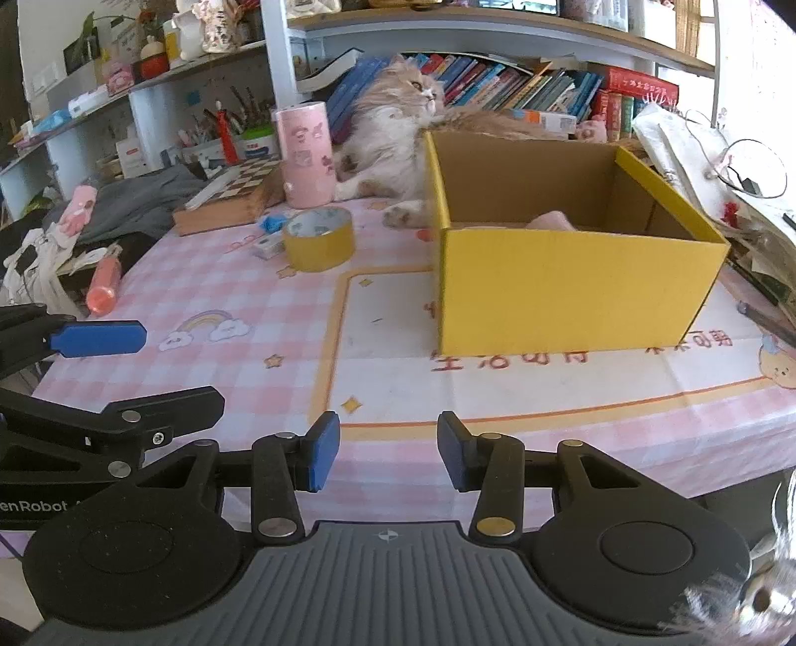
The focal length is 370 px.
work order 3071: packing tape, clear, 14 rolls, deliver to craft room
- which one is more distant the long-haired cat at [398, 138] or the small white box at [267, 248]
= long-haired cat
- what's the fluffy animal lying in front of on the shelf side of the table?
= a row of books
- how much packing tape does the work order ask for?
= 14 rolls
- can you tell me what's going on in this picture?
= a robot gripper is facing a cluttered table with a pink checked cloth, where a fluffy cat lies behind a yellow box, near a roll of tape and some books.
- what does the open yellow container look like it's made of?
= it looks like it's made of cardboard.
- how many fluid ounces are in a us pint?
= 16 fluid ounces
